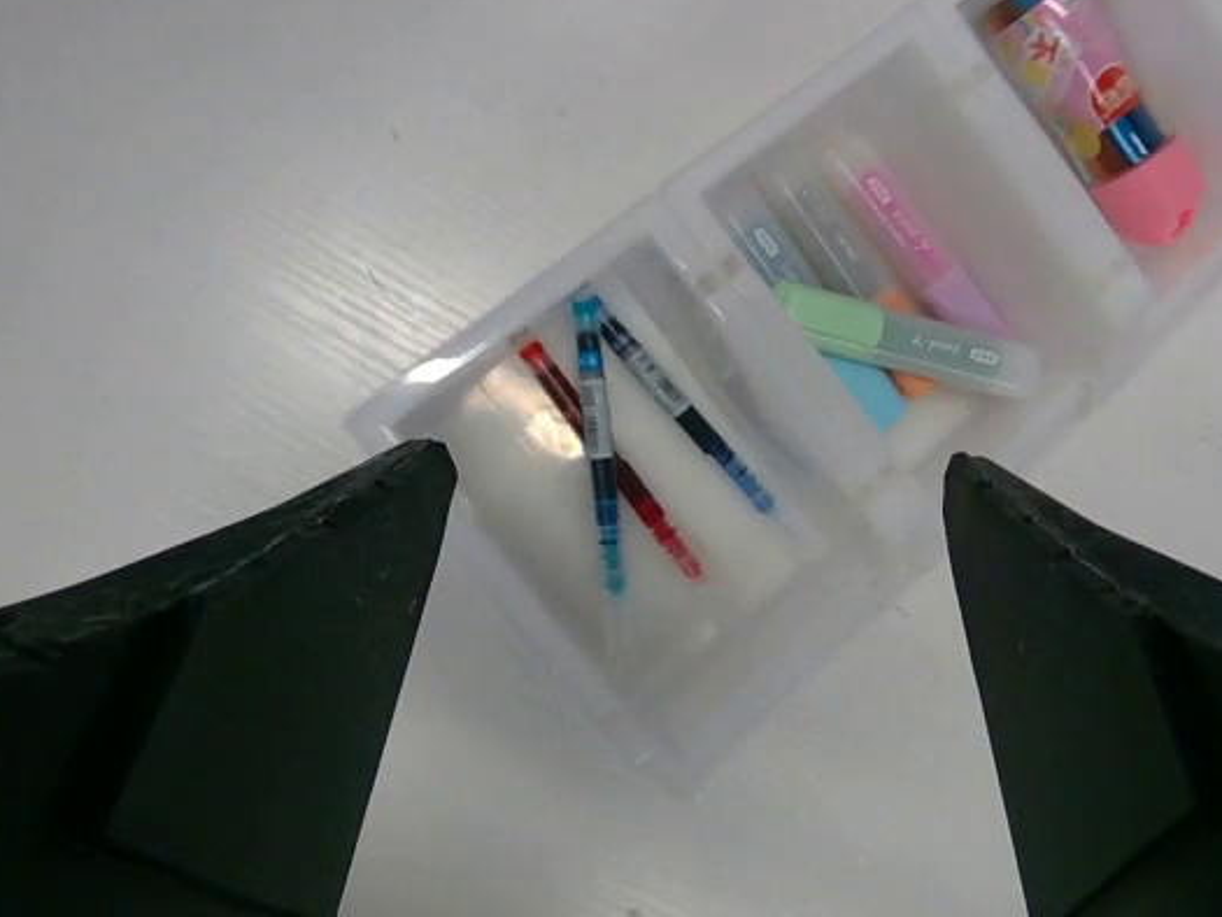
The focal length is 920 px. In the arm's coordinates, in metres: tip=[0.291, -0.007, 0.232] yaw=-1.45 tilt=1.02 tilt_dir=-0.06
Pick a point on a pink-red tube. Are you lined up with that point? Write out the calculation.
Pink-red tube: pixel (1090, 98)
Where the gripper would land if lowered vertically: (557, 469)
Error right in the image ≈ 0.214 m
Error up in the image ≈ 0.157 m
Image right, in the arm's axes = (cos(yaw), sin(yaw)) = (cos(-1.45), sin(-1.45)) = (0.121, -0.993)
Image up, in the arm's axes = (-sin(yaw), cos(yaw)) = (0.993, 0.121)
Move = error right × image right + error up × image up = 0.214 × (0.121, -0.993) + 0.157 × (0.993, 0.121) = (0.182, -0.194) m
Goal = tip + move = (0.291, -0.007) + (0.182, -0.194) = (0.473, -0.201) m
Distance to move = √(0.182² + (-0.194)²) = 0.266 m
Lined up (within 0.02 m)? 0.266 ≥ 0.02, so no
